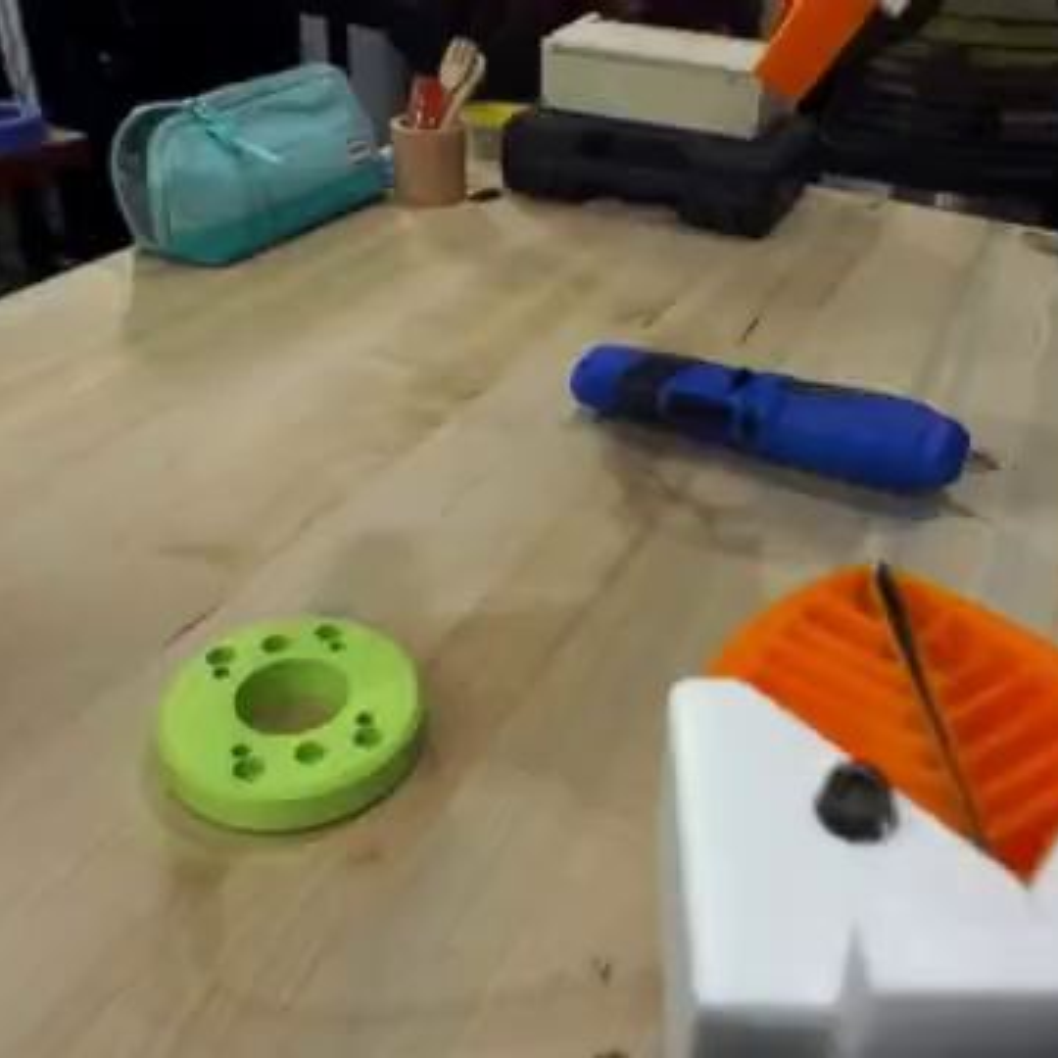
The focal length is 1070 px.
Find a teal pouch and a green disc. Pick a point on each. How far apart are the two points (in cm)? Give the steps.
Teal pouch: pixel (248, 163), depth ~ 71.4 cm
Green disc: pixel (292, 703), depth ~ 38.1 cm
Gap in the image plane ~ 33.6 cm
Depth gap = 71.4 - 38.1 = 33.3 cm
Distance = sqrt(gap in the image plane**2 + depth gap**2) = sqrt(33.6**2 + 33.3**2) = 47.3 cm
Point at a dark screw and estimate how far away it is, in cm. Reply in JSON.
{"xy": [853, 803], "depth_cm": 11.0}
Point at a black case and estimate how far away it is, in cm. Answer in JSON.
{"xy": [730, 180], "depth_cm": 82.5}
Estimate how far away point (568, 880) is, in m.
0.332
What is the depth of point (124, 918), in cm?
31.1
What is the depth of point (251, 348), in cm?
62.1
